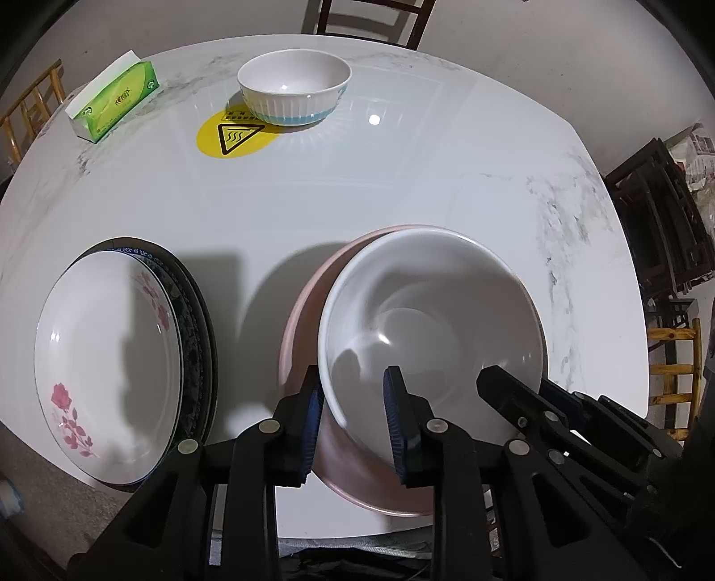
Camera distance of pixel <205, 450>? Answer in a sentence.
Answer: The depth of pixel <205, 450> is 6.7 centimetres.
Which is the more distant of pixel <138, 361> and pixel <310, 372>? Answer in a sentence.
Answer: Seen from the camera, of pixel <138, 361> and pixel <310, 372> the further one is pixel <138, 361>.
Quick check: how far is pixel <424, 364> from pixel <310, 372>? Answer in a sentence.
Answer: The estimated distance from pixel <310, 372> to pixel <424, 364> is 8.6 centimetres.
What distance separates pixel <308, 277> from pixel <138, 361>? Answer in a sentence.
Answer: The 3D distance between pixel <308, 277> and pixel <138, 361> comes to 15.4 centimetres.
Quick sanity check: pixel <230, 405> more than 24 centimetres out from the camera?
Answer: no
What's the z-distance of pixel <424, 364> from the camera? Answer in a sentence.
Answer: Along the camera's viewing axis, pixel <424, 364> is 16.7 centimetres out.
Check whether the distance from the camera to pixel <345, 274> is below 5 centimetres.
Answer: no
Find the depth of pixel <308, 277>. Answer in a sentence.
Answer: In camera coordinates, pixel <308, 277> has a depth of 20.9 centimetres.
